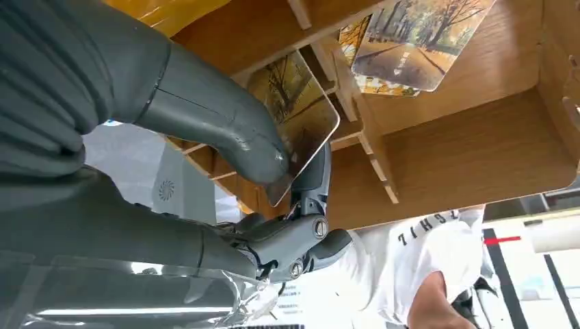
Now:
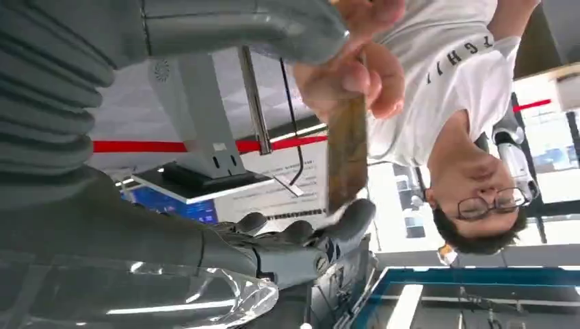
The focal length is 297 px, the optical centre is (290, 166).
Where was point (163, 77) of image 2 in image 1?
[166, 196]
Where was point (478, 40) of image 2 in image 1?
[445, 213]
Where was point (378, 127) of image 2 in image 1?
[363, 285]
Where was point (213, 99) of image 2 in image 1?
[209, 220]
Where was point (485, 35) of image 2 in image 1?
[451, 211]
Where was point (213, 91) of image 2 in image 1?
[210, 212]
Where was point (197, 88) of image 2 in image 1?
[195, 210]
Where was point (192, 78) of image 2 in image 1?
[193, 200]
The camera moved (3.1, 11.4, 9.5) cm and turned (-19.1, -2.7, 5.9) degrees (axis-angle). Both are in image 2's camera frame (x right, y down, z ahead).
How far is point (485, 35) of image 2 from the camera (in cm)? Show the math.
Same point in image 1: (451, 211)
Lens distortion: small
Corrected for the turn = (451, 211) rotated by (19.1, 2.7, -5.9) degrees = (471, 93)
Shift in y = 93 - 35 = 58 px
Pixels from centre = 93 - 166 = -73 px
Depth = (focal length * move down - pixels from centre * move ahead) / shift = (297 * 11.4 - (-73) * 9.5) / 58 = (3385.8 - (-693.5)) / 58 = 4079.3 / 58 = 70.3 cm
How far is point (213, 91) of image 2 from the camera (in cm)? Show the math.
Same point in image 1: (210, 212)
Lens distortion: small
Corrected for the turn = (210, 212) rotated by (19.1, 2.7, -5.9) degrees = (225, 120)
Shift in y = 120 - 91 = 29 px
Pixels from centre = 120 - 166 = -46 px
Depth = (focal length * move down - pixels from centre * move ahead) / shift = (297 * 11.4 - (-46) * 9.5) / 29 = (3385.8 - (-437)) / 29 = 3822.8 / 29 = 131.8 cm
